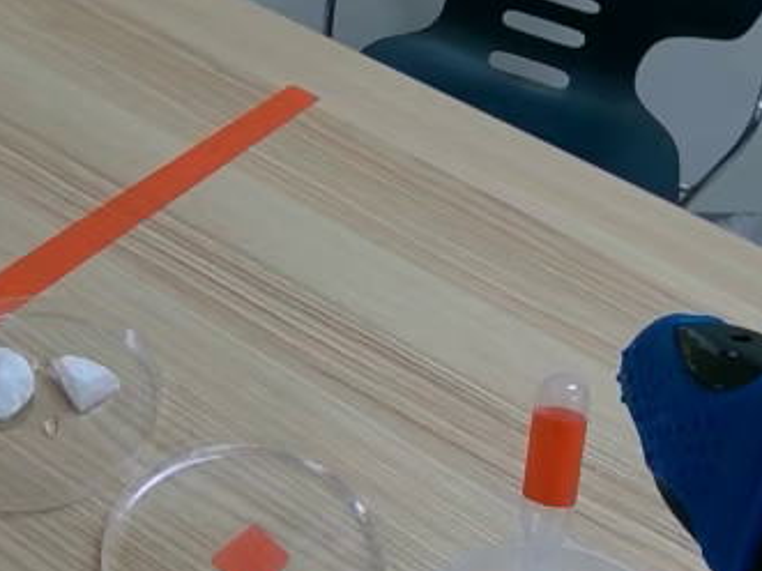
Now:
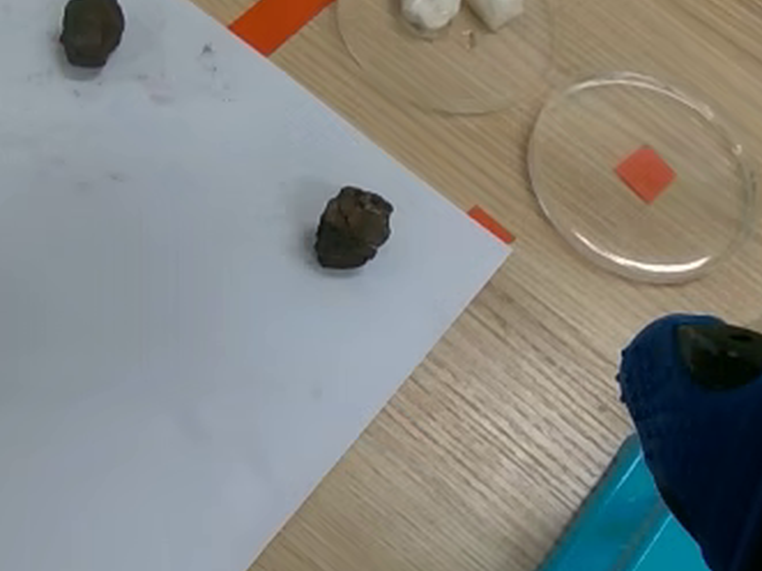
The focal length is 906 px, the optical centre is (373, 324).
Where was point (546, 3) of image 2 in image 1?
[153, 375]
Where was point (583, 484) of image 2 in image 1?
out of view
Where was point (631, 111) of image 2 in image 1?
[241, 487]
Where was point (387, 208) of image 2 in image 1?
out of view
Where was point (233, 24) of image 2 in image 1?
out of view
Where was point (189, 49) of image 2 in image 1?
out of view
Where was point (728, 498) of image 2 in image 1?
on the gripper
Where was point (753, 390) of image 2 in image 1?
on the gripper
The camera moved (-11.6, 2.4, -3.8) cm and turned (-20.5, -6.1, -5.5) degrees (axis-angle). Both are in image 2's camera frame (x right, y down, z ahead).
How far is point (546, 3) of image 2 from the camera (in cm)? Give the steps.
Match in image 1: (153, 375)
Lens distortion: small
Without the rotation = (153, 375) rotated by (20.5, 6.1, 5.5) degrees = (258, 27)
Shift in x = 258 - 546 = -288 px
Pixels from centre = 258 - 373 = -115 px
Depth = (focal length · move right - pixels from centre · move ahead) / shift = (906 · (-11.6) - (-115) · (-3.8)) / (-288) = (-10509.6 - 437) / (-288) = -10946.6 / (-288) = 38.0 cm
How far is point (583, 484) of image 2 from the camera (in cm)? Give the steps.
Match in image 1: out of view, so can't triangulate
Depth ≈ 29.7 cm
